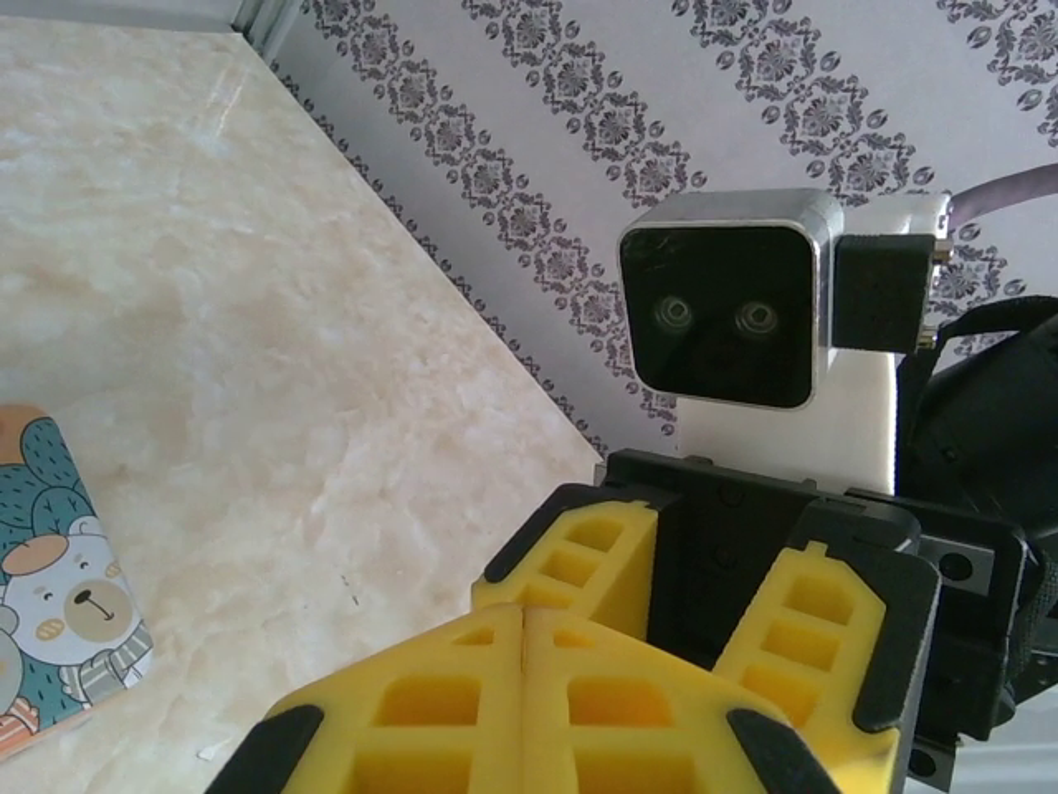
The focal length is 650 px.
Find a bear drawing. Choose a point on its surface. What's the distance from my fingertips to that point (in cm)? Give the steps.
Where the fingertips would meet: pixel (523, 639), depth ~ 9.4 cm
Bear drawing: pixel (68, 594), depth ~ 24.8 cm
Forward = object depth - fingertip depth = 24.8 - 9.4 = 15.4 cm
Right of the fingertips ~ -17.4 cm
Down from the fingertips ~ 4.0 cm
Distance = sqrt(forward**2 + right**2 + down**2) = sqrt(15.4**2 + (-17.4)**2 + 4.0**2) = 23.6 cm
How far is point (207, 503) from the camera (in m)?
0.378
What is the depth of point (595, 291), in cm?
67.9
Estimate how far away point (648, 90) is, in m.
0.582
